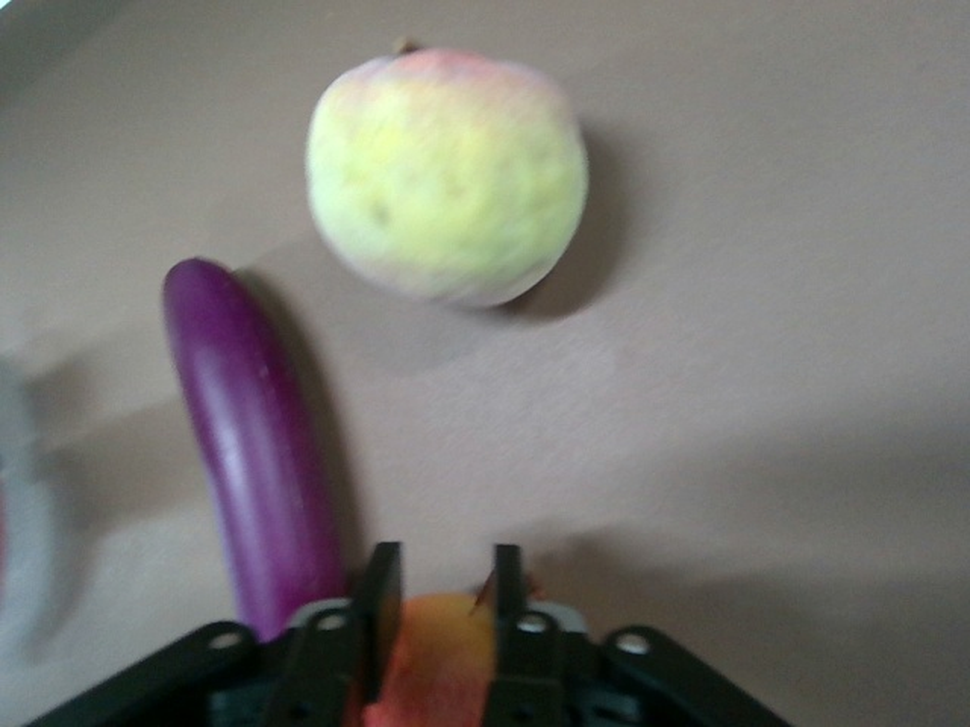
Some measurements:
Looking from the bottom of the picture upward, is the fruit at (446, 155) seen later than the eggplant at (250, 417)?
Yes.

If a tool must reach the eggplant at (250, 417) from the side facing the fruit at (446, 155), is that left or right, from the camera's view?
Right.

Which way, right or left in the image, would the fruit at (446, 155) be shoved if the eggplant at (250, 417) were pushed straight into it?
Right.

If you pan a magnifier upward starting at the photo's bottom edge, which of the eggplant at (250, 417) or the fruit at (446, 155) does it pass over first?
The eggplant.

